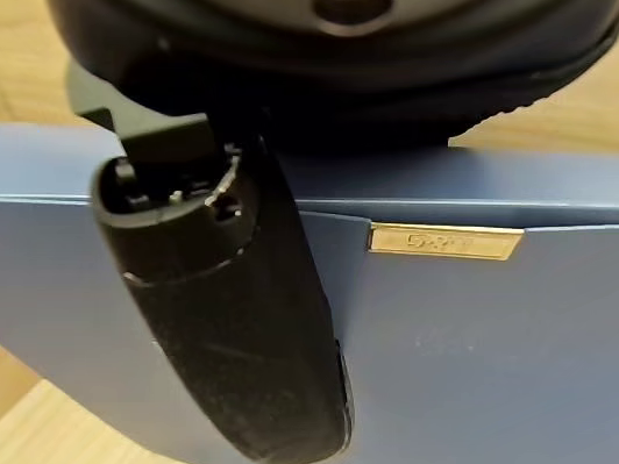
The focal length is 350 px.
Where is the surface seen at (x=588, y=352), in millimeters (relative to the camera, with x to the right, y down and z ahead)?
(76, 33, 90)

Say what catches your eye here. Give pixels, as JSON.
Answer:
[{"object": "small gold label", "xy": [445, 241]}, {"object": "flat blue folder", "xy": [521, 376]}]

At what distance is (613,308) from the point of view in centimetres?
7.9

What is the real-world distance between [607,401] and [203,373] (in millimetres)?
122

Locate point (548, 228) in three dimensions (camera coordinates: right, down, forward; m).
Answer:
(0.049, -0.001, 0.069)

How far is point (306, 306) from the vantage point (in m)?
0.068

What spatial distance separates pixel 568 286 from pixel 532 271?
0.033ft

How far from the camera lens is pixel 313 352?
0.070 metres

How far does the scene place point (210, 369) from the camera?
68 millimetres

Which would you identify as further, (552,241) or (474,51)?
(552,241)

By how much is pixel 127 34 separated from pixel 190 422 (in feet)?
0.575

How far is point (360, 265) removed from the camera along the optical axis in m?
0.082

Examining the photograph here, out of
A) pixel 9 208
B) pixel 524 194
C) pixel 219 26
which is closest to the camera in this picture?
pixel 219 26

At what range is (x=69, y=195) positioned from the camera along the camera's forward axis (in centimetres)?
9.1

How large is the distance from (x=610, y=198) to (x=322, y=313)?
63 millimetres

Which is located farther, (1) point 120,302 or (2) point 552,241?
(1) point 120,302

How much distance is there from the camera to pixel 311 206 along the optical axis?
75mm

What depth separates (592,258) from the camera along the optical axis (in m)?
0.071
